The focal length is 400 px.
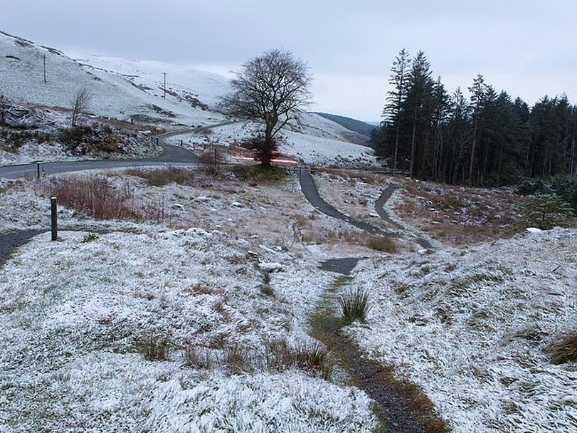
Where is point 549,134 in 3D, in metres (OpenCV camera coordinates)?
(45.54, -14.19, 70.67)

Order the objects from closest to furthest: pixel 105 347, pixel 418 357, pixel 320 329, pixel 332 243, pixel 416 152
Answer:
pixel 105 347 → pixel 418 357 → pixel 320 329 → pixel 332 243 → pixel 416 152

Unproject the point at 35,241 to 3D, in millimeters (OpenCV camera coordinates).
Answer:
(-8231, 801, 12786)

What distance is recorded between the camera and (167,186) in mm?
29214

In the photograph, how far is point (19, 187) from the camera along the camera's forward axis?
20051 millimetres

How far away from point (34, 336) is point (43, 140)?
33451 millimetres

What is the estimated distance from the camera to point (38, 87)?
71.4m

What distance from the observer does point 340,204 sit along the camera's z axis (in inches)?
1411

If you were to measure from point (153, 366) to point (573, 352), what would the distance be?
20.2 ft

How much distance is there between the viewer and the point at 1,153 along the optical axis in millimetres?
28942

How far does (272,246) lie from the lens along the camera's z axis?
19.3m

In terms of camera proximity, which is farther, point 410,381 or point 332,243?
point 332,243

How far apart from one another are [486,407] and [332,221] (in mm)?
23807

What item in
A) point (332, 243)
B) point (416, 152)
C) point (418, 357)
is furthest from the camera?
point (416, 152)

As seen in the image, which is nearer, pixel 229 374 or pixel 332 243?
pixel 229 374

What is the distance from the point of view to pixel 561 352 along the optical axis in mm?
5965

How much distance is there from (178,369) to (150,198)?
20397 mm

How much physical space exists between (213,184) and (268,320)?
86.1ft

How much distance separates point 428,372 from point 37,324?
6892mm

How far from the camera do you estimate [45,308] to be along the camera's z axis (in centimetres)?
751

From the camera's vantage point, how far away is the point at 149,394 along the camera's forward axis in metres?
5.14

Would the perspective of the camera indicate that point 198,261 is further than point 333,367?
Yes

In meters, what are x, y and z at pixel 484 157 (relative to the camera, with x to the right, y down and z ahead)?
(32.73, -9.77, 67.31)
